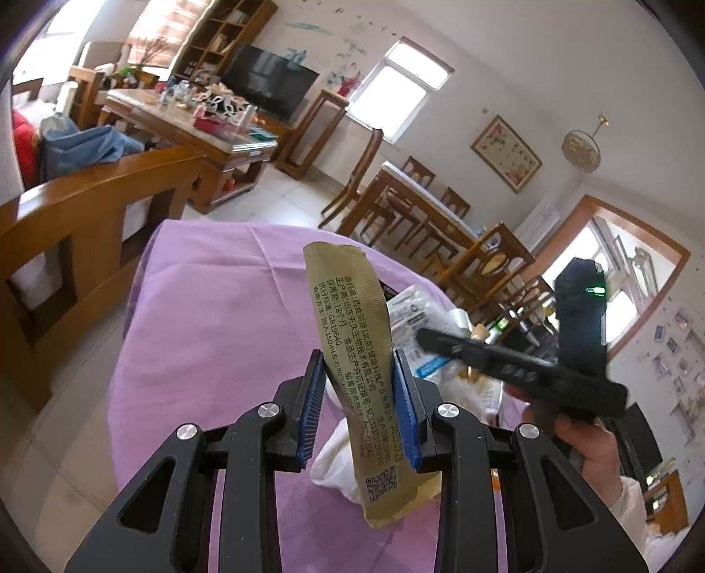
does the surface at (x=510, y=312) sit further than 4 metres away from the lens
No
Point to a purple-clothed table, then give the depth in metres. Don't guess: give "absent" if it isn't shown.
(x=212, y=318), 0.2 metres
